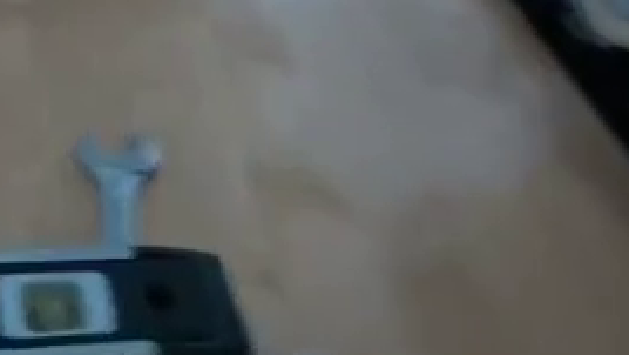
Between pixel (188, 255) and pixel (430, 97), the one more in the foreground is pixel (188, 255).
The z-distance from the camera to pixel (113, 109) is 31 centimeters.
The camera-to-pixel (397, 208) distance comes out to 33 centimeters.
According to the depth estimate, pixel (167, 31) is 37 centimeters from the camera.
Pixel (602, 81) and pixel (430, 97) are 11 centimeters apart.
